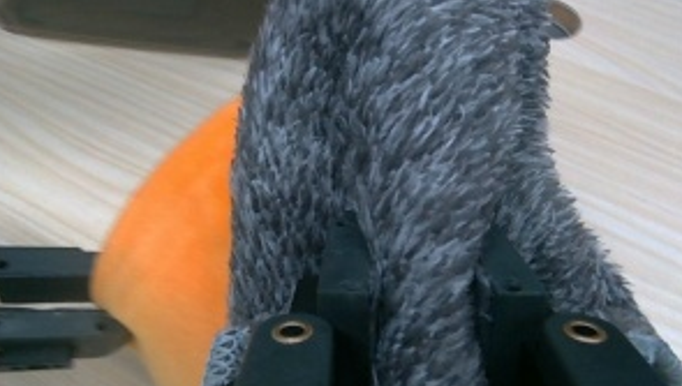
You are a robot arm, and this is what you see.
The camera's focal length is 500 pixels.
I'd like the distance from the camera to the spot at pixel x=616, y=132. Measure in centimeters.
Somewhere near 28.3 cm.
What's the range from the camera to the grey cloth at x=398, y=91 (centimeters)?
That's 8.5 cm.
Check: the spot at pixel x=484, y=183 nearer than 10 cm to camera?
yes
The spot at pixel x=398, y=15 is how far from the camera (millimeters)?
88 mm.
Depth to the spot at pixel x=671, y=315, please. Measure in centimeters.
That's 21.6 cm.
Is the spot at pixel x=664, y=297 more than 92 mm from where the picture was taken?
yes
